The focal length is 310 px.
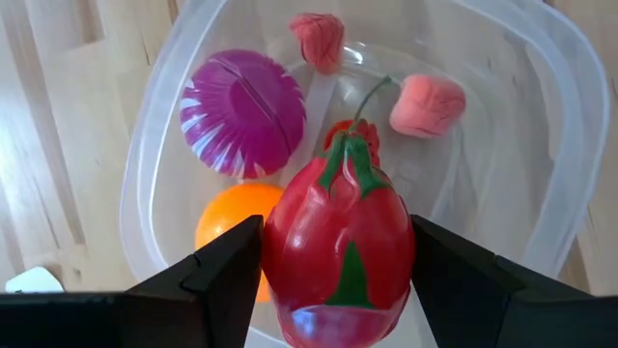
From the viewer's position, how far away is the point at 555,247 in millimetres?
151

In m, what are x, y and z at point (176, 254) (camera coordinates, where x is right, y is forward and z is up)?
(-0.074, 0.170, -0.042)

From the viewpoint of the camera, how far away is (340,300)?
7.7 centimetres

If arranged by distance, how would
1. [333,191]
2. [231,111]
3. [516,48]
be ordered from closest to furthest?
[333,191], [231,111], [516,48]

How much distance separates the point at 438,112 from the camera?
0.131m

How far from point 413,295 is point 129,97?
0.184m

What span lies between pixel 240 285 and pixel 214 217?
0.179 ft

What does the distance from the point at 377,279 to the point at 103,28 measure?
0.633ft

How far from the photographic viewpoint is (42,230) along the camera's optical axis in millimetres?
178

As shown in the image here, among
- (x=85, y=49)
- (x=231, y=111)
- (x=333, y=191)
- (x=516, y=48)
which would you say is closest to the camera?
(x=333, y=191)

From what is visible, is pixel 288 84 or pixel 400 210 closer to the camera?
pixel 400 210

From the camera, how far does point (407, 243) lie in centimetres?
8.4

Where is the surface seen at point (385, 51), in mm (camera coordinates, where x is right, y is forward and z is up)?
(37, 155, 62)

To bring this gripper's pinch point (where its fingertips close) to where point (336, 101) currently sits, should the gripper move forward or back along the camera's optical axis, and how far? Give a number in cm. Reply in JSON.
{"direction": "forward", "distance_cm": 4.8}

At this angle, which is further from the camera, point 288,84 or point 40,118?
point 40,118

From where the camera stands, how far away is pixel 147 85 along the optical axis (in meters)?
0.169

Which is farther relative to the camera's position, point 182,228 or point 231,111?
point 182,228

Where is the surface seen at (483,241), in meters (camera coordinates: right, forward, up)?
(0.085, 0.154, -0.032)

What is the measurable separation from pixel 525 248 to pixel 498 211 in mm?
23

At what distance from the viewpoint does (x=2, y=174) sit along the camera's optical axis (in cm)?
17.9

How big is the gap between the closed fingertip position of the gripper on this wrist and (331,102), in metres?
0.074

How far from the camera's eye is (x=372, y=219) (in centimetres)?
7.7

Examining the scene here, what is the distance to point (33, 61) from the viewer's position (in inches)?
6.89

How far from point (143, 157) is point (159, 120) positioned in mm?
22

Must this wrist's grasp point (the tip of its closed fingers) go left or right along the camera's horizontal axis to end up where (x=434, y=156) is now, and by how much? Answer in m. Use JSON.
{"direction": "right", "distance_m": 0.051}

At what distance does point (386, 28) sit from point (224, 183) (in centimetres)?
11.4

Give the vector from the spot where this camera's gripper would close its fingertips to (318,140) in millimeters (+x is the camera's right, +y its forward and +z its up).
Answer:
(-7, 49, 37)
